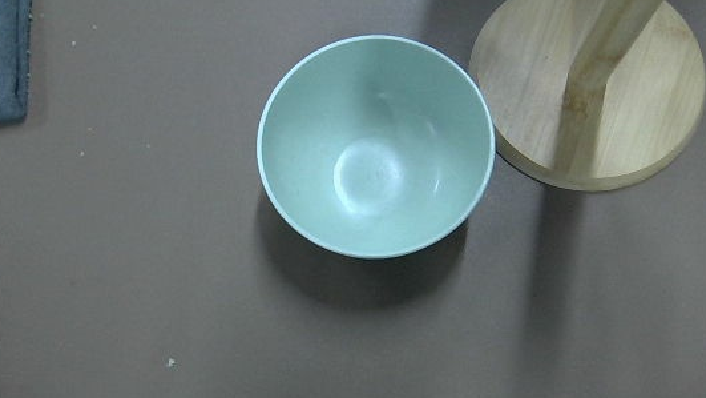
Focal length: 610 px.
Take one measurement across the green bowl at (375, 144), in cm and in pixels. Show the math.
Physical size ~ 13.3 cm
Edges: (257, 146), (493, 146)
Size in the image = 493 - 257 = 236 px
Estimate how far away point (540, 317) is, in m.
0.374
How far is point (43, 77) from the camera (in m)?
0.432
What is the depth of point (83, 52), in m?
0.434
